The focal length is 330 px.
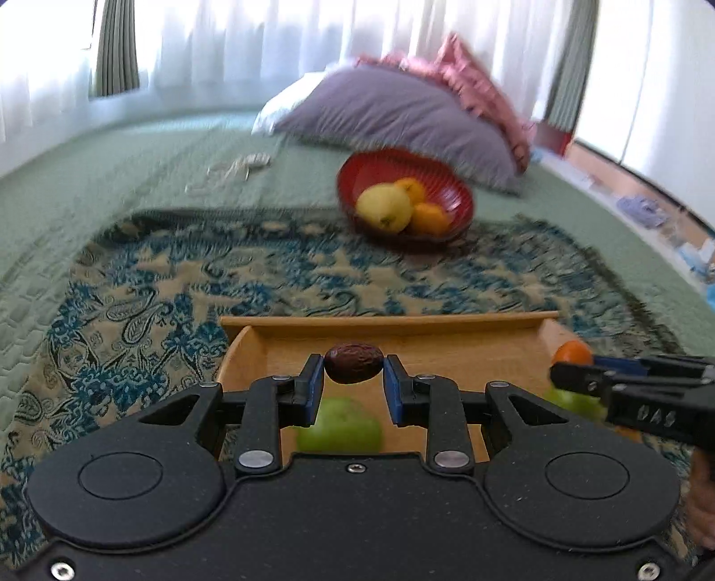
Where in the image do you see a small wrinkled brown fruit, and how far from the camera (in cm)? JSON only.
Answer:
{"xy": [352, 363], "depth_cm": 15.0}

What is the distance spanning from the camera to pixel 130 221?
40.2cm

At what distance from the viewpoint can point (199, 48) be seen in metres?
1.100

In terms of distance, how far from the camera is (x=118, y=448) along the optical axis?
5.2 centimetres

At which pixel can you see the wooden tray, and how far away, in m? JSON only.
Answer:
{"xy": [402, 326], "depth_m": 0.313}

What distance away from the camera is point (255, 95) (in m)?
1.291

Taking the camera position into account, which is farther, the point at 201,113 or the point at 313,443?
the point at 201,113

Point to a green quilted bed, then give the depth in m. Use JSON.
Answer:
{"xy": [133, 148], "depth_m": 0.791}

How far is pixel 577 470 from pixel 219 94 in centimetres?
164.2

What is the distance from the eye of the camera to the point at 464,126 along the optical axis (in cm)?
77.6

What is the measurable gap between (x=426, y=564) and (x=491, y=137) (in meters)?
0.940

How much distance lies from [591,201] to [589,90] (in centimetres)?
84.6

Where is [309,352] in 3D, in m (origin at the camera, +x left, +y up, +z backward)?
(0.041, -0.063, -0.289)

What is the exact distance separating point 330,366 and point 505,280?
1.169 feet

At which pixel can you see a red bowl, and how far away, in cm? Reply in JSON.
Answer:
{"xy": [452, 188], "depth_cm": 52.3}

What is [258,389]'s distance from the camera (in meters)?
0.096

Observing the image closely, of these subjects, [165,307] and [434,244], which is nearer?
[165,307]

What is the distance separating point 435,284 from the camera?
1.347ft

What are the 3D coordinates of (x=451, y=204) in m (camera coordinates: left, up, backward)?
(-0.155, 0.124, -0.512)

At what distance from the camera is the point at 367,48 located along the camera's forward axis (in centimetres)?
120.1

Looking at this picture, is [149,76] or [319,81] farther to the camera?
[149,76]
